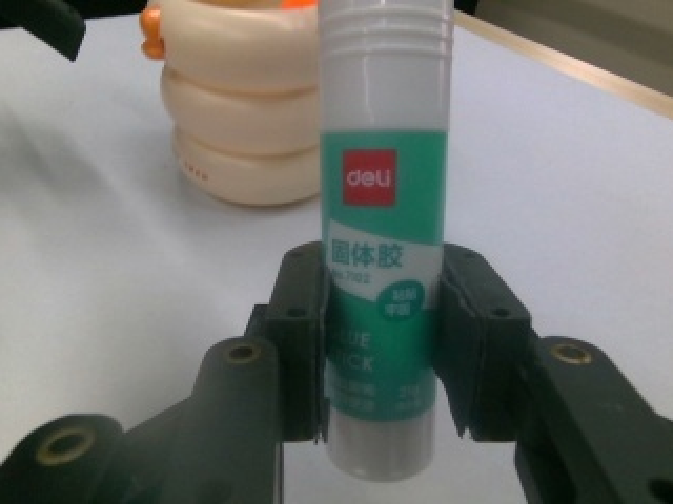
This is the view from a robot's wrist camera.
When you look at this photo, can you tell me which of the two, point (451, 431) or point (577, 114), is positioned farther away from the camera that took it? Point (577, 114)
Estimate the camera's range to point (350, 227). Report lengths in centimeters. 8.7 cm
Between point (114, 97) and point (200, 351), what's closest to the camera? Point (200, 351)
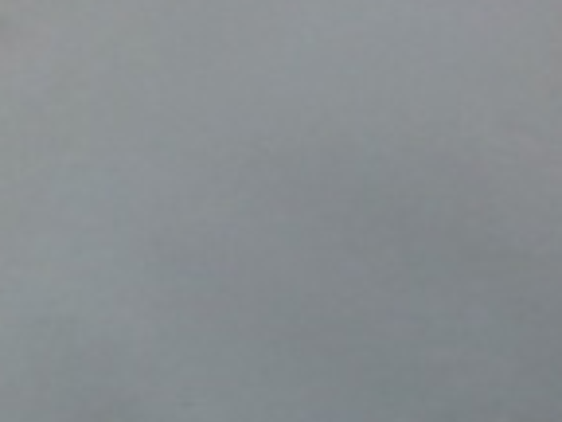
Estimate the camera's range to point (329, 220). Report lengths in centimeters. 16.8 cm
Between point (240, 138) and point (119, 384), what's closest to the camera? Point (119, 384)
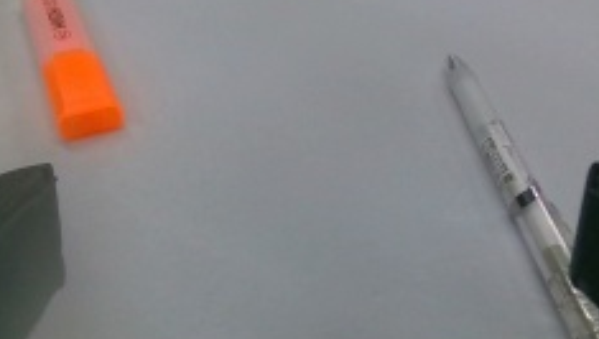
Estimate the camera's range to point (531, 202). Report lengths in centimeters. 18.5 cm
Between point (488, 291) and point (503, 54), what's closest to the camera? Point (488, 291)
